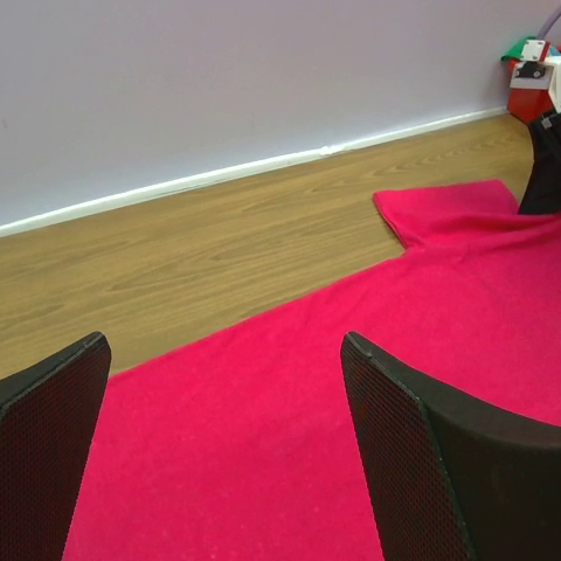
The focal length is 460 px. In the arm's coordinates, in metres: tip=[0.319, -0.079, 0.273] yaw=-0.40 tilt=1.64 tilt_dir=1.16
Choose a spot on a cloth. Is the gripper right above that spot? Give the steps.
Cloth: at (223, 458)
Spot straight below the gripper: (259, 551)
Error right in the image ≈ -0.027 m
Error up in the image ≈ 0.070 m
Image right, in the arm's axes = (cos(yaw), sin(yaw)) = (cos(-0.40), sin(-0.40)) = (0.921, -0.389)
Image up, in the arm's axes = (-sin(yaw), cos(yaw)) = (0.389, 0.921)
Move = error right * image right + error up * image up = -0.027 * (0.921, -0.389) + 0.070 * (0.389, 0.921) = (0.002, 0.075) m
New position = tip + move = (0.319, -0.079) + (0.002, 0.075) = (0.321, -0.004) m
Length of the move = sqrt(0.002^2 + 0.075^2) = 0.075 m
Lined up (within 0.02 m)? 0.075 >= 0.02, so no
